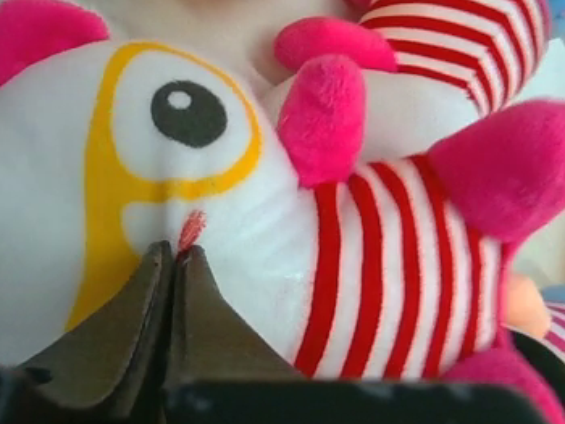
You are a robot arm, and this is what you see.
Prompt: How much more distant from the viewpoint is the point at (313, 126) than the point at (55, 329)? Answer in cm.
Response: 4

Prompt: What's the depth of the point at (267, 186) in this frame? Answer in cm.
Response: 16

Prompt: Quick check: how far is the point at (221, 34) from the point at (541, 70)? Answer in cm.
Response: 24

